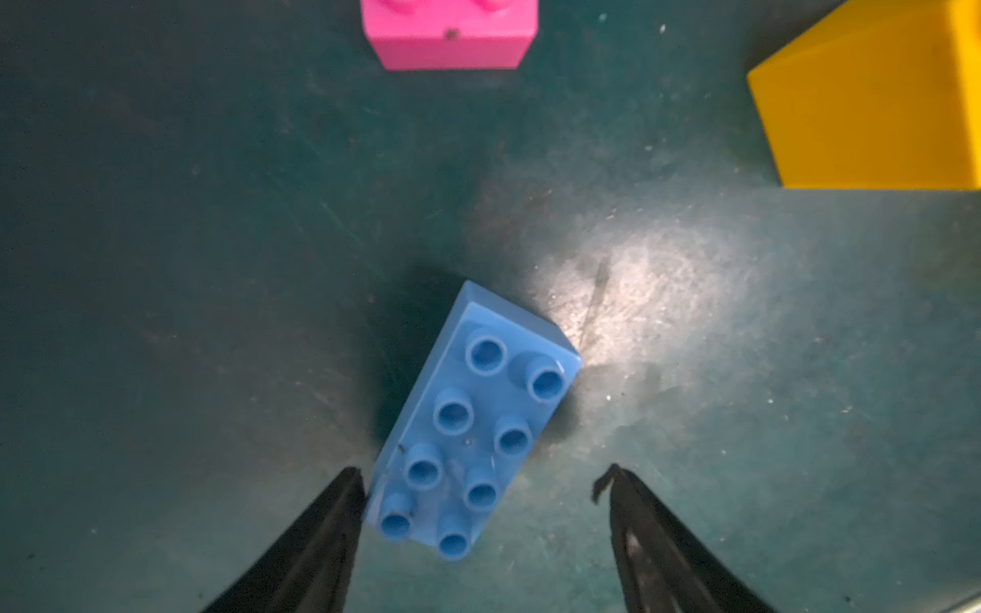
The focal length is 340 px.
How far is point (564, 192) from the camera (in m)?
0.09
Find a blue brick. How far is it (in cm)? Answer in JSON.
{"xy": [498, 373], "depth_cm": 8.2}
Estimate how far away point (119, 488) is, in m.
0.10
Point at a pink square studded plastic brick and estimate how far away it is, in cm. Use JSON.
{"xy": [424, 34], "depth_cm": 6.4}
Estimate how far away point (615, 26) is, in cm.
7.9
